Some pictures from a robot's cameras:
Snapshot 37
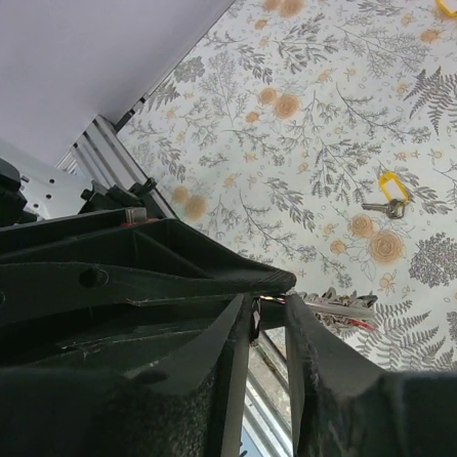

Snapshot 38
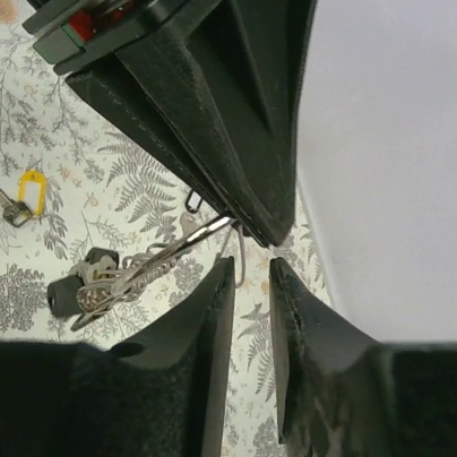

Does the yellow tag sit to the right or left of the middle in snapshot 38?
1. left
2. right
1
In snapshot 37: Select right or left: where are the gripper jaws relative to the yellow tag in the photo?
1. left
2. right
1
